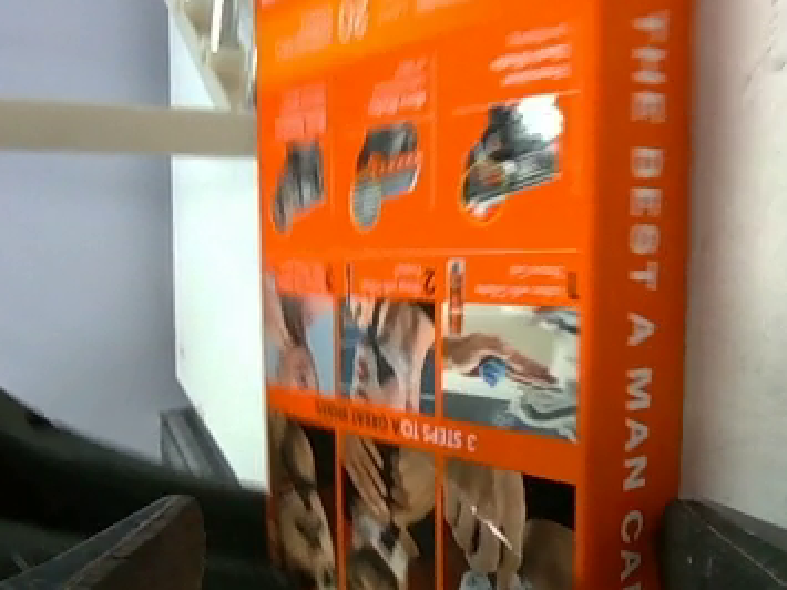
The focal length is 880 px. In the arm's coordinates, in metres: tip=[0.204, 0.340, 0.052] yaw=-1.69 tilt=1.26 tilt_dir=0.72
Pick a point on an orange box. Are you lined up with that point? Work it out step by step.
Orange box: at (475, 32)
Where the gripper would land, going straight down: (455, 500)
Offset right in the image ≈ 0.002 m
Offset up in the image ≈ 0.077 m
Image right, in the arm's axes = (cos(yaw), sin(yaw)) = (cos(-1.69), sin(-1.69)) = (-0.119, -0.993)
Image up, in the arm's axes = (-sin(yaw), cos(yaw)) = (0.993, -0.119)
Move = offset right × image right + offset up × image up = 0.002 × (-0.119, -0.993) + 0.077 × (0.993, -0.119) = (0.076, -0.011) m
Target = tip + move = (0.204, 0.340) + (0.076, -0.011) = (0.280, 0.329) m
Distance to move = √(0.076² + (-0.011)²) = 0.077 m
Lined up (within 0.02 m)? 0.077 ≥ 0.02, so no
